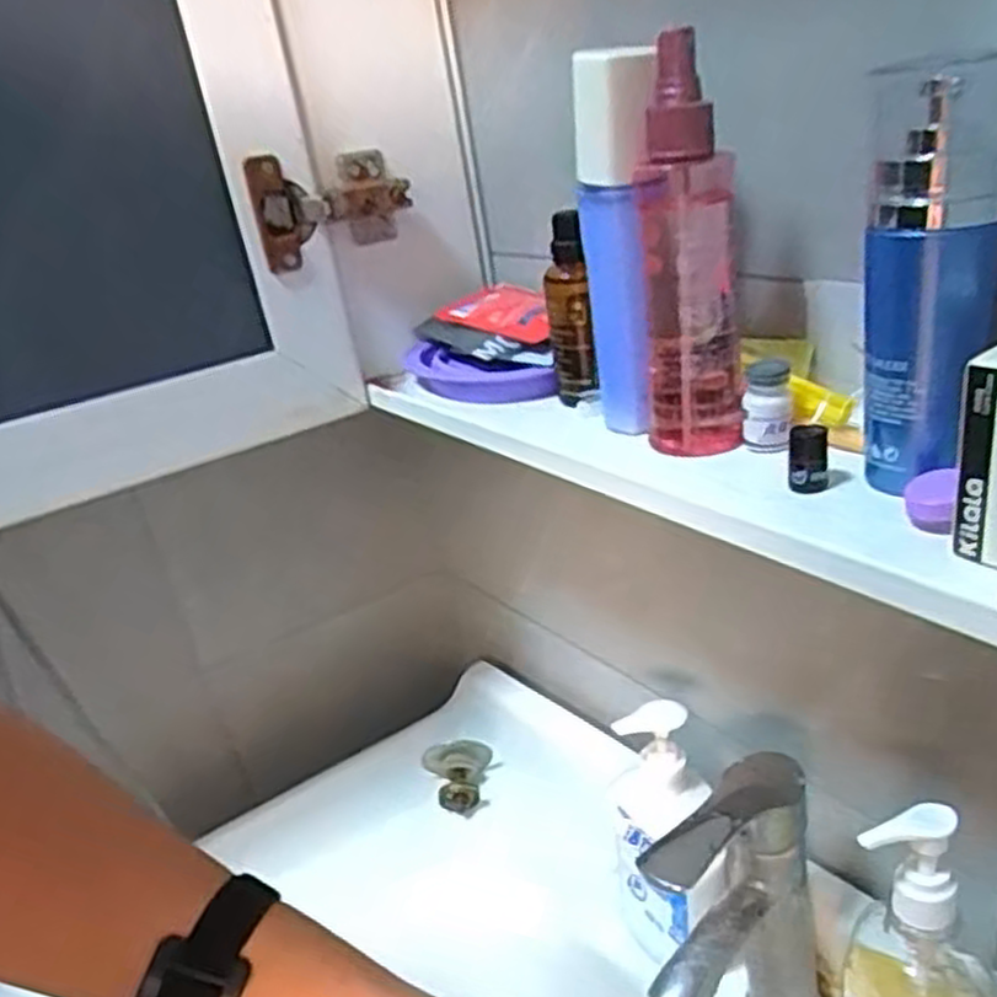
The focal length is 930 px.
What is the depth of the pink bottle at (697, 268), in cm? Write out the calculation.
Endpoints: (680, 28), (697, 458)
Physical span ≈ 18.2 cm
Span in the image = √((697 − 680)² + (458 − 28)²) = 430 px
Depth = focal length × physical span ÷ span in the image = 930 × 18.2 ÷ 430 = 39.4 cm
